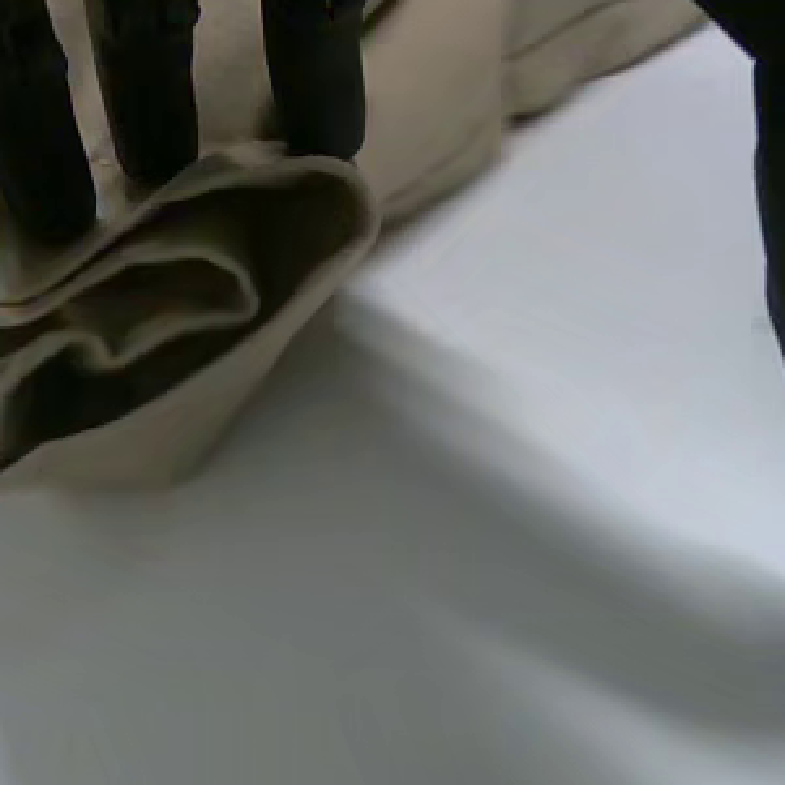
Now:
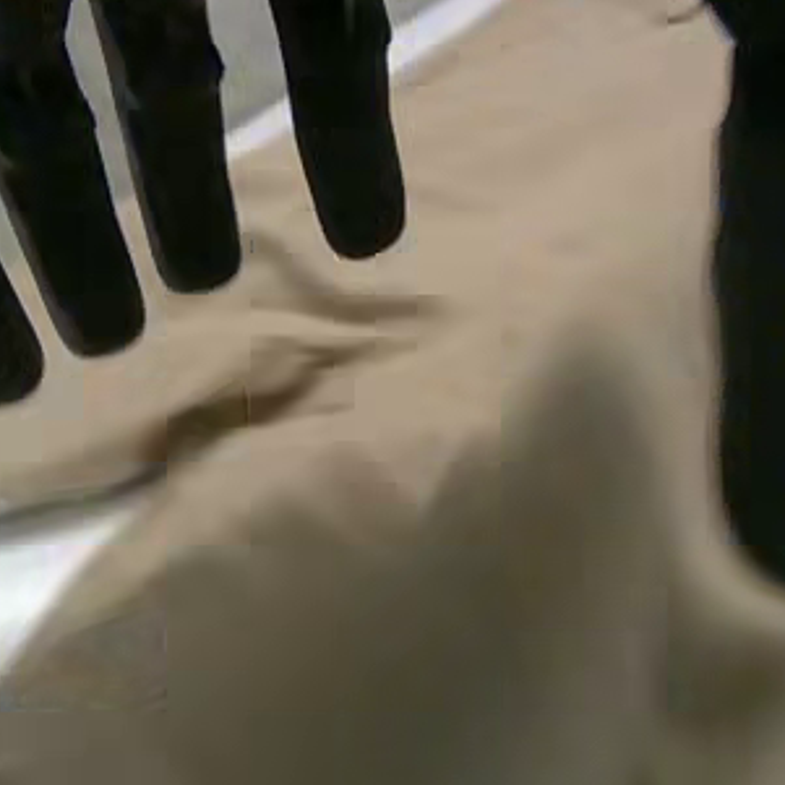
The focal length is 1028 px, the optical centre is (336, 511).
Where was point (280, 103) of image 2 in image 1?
out of view
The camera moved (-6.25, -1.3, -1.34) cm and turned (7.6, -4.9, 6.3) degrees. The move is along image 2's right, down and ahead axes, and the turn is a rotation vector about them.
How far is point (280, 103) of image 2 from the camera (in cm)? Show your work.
Match in image 1: out of view, so can't triangulate
Estimated depth ~ 77.0 cm
